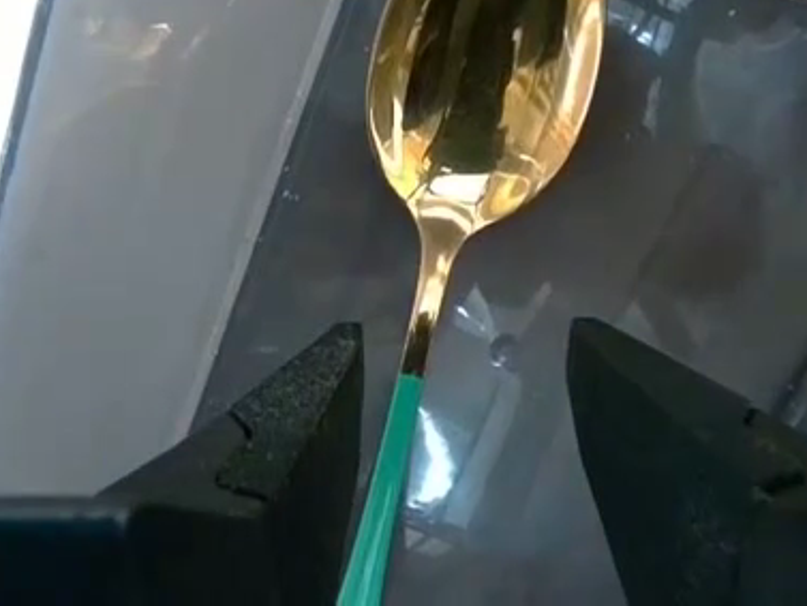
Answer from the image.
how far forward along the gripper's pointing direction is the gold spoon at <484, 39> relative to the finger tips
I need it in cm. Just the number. 2.5
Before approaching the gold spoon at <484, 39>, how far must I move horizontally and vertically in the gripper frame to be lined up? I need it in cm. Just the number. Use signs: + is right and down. [0.3, -4.5]
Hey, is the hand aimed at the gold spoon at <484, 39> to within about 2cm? No.
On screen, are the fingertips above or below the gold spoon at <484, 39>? Below.
